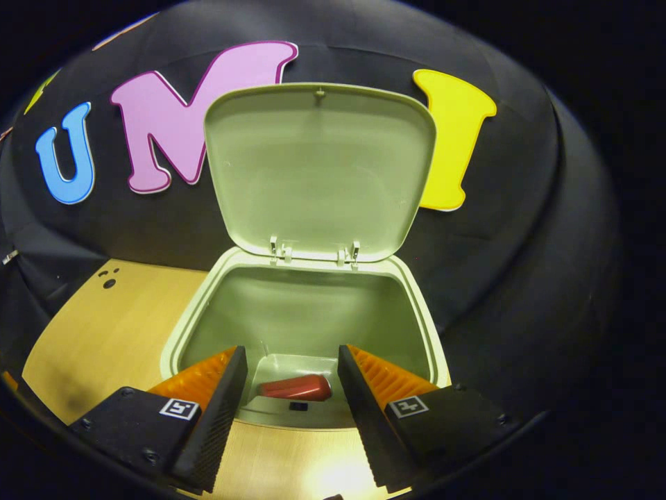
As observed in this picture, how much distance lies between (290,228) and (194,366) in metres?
0.165

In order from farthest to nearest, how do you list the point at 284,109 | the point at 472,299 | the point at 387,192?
1. the point at 472,299
2. the point at 387,192
3. the point at 284,109

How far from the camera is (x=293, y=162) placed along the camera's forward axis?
0.554 ft

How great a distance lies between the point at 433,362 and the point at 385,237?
143 mm

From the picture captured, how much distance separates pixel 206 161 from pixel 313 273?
0.865 feet

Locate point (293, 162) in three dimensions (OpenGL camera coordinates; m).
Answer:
(-0.030, 0.082, -0.169)

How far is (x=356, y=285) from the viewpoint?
267mm

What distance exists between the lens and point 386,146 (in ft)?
0.523

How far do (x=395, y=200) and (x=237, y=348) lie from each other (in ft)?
0.617

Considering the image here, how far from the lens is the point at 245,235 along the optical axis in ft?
0.736

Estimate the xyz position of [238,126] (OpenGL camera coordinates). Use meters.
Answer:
(-0.068, 0.113, -0.140)

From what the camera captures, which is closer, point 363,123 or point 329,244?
point 363,123

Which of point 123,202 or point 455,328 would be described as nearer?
point 123,202

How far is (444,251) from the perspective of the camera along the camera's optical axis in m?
0.481

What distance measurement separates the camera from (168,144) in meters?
0.253

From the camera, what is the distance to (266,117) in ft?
0.451

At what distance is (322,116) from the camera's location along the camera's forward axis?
0.461 feet
